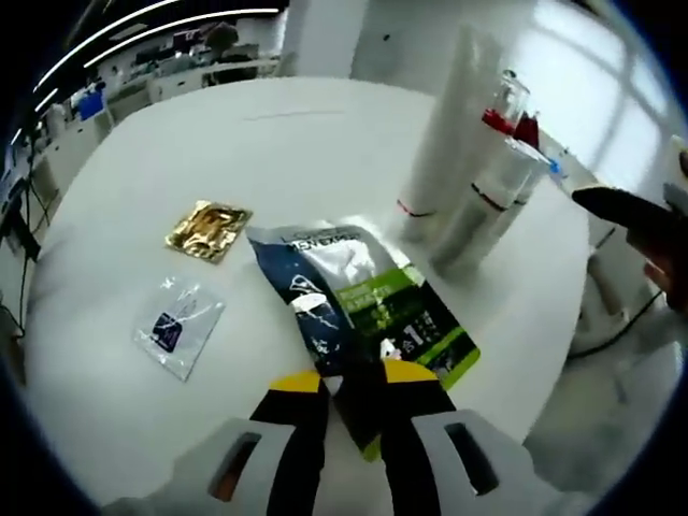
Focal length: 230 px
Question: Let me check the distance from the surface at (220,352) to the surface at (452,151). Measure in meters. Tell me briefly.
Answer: Best guess: 0.199 metres.

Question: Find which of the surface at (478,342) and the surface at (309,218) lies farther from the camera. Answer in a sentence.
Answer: The surface at (309,218) sits farther back.

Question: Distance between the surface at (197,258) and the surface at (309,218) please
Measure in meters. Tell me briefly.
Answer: Somewhere around 0.104 metres.

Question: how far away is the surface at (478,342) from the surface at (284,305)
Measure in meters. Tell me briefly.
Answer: Looks like 0.151 metres.

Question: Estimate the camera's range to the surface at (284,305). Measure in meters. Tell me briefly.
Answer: Close to 0.146 metres.

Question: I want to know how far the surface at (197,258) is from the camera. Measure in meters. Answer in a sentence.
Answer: The camera is 0.154 metres from the surface at (197,258).

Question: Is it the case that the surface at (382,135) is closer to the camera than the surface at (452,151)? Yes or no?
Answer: No.

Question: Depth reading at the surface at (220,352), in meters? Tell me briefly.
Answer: Roughly 0.117 metres.

